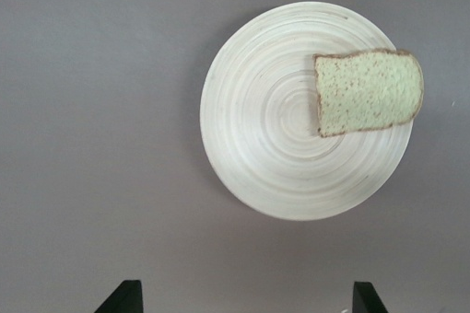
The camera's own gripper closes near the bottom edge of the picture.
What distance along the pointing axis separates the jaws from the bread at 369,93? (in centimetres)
34.2 centimetres
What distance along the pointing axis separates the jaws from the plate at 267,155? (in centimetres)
37.2 centimetres
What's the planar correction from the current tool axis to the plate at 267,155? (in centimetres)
right by 0.6 centimetres, then up by 4.9 centimetres
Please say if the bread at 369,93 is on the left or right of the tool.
right
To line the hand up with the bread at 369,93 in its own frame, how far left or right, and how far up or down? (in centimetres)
right by 14.6 centimetres, then up by 13.6 centimetres
